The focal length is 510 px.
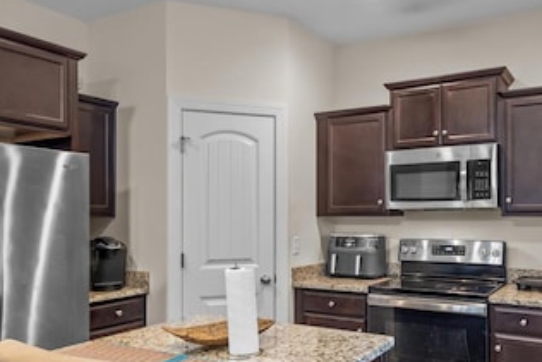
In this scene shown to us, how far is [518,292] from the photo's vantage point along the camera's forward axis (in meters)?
2.97

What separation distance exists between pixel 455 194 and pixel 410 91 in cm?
80

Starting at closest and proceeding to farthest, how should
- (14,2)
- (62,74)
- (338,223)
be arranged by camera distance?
(62,74) < (14,2) < (338,223)

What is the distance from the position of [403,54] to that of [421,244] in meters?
1.53

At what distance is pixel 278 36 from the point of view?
3825 mm

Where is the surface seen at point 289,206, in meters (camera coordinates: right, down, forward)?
(0.15, 0.19, 3.79)

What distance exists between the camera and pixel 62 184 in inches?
106

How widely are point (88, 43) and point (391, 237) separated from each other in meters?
2.70

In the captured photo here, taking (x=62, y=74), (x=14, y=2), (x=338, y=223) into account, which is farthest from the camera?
(x=338, y=223)

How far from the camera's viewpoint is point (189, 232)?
352 centimetres

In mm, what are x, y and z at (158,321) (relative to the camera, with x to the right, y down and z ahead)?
(-720, 930, 3430)

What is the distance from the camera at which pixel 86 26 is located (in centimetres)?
400

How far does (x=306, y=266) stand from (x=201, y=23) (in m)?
1.90

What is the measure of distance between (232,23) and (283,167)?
1073mm

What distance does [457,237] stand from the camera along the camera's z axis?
3660mm

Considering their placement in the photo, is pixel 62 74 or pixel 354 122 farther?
pixel 354 122

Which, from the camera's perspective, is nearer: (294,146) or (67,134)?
(67,134)

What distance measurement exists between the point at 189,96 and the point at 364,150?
4.34 feet

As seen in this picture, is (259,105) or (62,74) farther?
(259,105)

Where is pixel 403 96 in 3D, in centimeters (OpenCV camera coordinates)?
(97, -60, 363)

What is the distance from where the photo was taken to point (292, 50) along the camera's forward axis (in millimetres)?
3901

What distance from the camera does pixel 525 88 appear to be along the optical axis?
3272mm

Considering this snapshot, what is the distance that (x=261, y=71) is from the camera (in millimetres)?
3790
